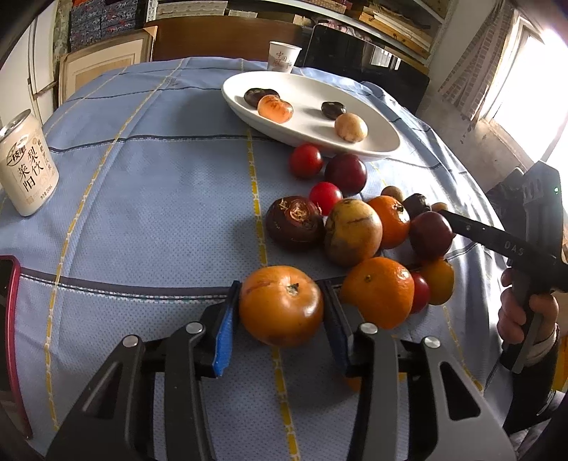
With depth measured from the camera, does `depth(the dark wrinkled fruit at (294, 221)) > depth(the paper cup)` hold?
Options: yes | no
no
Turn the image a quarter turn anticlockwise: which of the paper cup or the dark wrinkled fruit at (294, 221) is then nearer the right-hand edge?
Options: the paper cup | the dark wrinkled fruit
the dark wrinkled fruit
